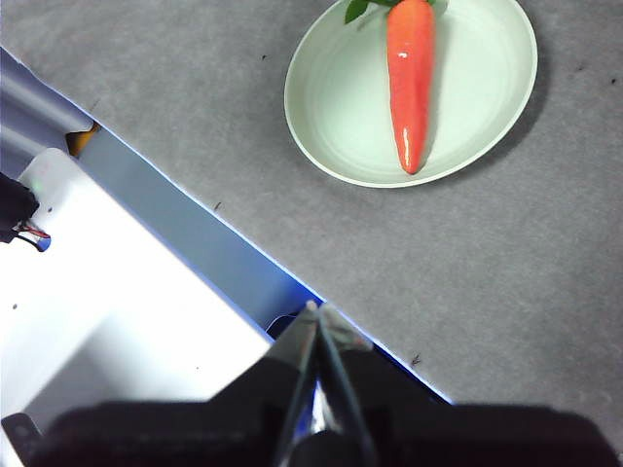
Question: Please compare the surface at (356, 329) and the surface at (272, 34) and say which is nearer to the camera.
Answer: It looks like the surface at (356, 329) is nearer.

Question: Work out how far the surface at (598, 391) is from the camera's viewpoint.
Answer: 0.267 m, roughly.

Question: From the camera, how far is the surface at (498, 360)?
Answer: The surface at (498, 360) sits about 0.289 m away.

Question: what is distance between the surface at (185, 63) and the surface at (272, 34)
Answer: Around 0.100 m, point to point.

